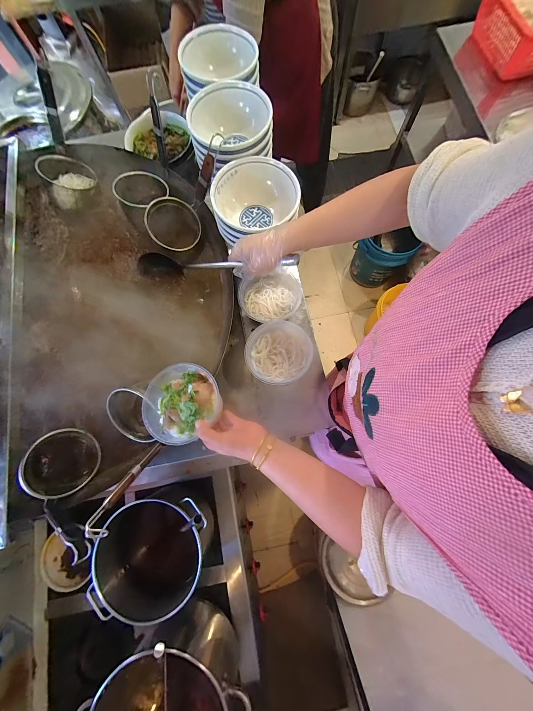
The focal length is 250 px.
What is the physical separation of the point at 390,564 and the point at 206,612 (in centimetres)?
82.3

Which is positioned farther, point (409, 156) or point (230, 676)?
point (409, 156)

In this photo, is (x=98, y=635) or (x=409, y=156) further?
(x=409, y=156)

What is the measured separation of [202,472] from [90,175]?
937 millimetres

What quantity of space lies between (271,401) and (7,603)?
1027mm

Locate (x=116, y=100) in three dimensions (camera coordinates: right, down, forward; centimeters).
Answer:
(-71.5, -121.4, 121.4)

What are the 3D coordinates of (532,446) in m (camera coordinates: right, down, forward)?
(0.178, 0.061, 0.162)

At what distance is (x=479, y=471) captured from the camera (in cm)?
17.4

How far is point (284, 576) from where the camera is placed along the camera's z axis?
1.17 meters

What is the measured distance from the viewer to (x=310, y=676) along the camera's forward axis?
0.85 meters

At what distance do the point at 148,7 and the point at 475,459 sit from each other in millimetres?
1788

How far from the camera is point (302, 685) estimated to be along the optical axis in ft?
2.70

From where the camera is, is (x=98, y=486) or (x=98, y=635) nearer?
(x=98, y=486)

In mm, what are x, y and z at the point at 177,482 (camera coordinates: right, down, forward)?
(-328, 471, 908)

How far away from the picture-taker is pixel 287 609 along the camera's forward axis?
102.4 centimetres

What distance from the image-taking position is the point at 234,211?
0.59 metres

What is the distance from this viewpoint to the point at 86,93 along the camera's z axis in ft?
2.86

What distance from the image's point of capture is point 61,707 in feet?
2.39

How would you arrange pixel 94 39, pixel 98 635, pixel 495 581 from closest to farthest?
pixel 495 581
pixel 98 635
pixel 94 39

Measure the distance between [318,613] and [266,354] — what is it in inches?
47.69

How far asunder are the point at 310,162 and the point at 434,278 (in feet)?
4.05

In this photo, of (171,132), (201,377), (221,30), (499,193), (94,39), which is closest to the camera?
(499,193)

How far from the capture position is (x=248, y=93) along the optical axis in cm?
54.4
